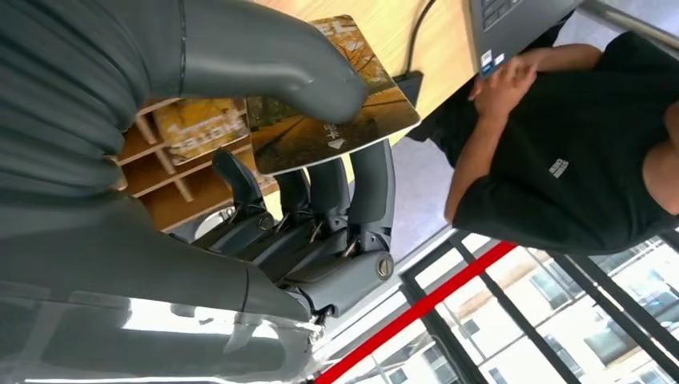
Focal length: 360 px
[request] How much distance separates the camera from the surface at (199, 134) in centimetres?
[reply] approximately 17.6 centimeters
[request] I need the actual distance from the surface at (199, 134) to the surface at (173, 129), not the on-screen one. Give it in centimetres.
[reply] approximately 1.3 centimeters
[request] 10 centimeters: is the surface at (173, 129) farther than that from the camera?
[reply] yes
